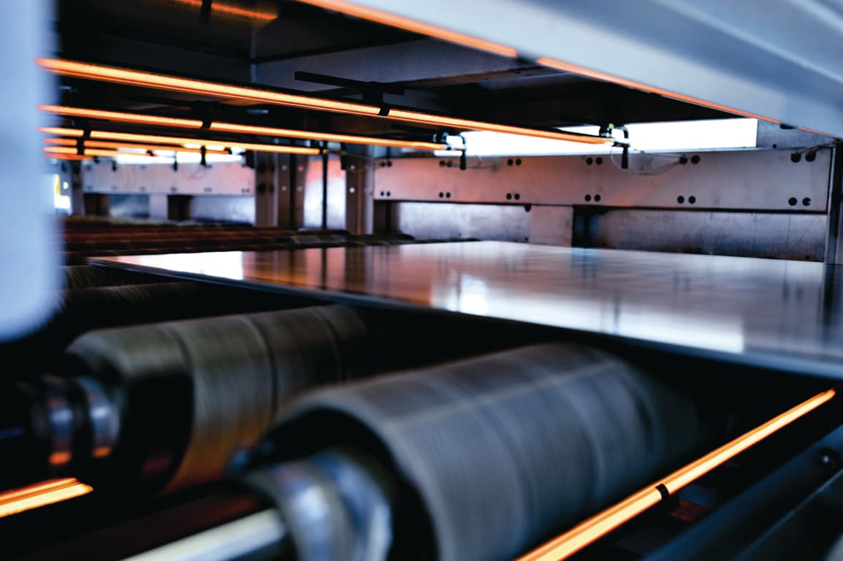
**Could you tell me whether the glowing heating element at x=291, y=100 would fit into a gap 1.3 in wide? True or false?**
True

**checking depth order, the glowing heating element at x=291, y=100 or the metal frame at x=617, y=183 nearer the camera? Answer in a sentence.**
Of the metal frame at x=617, y=183 and the glowing heating element at x=291, y=100, the one nearer the lens is the glowing heating element.

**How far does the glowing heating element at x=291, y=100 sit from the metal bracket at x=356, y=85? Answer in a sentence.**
The glowing heating element at x=291, y=100 lies at a distance from the metal bracket at x=356, y=85 of about 14.0 cm.

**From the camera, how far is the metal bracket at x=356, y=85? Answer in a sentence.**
The distance from the camera to the metal bracket at x=356, y=85 is 224.1 cm.

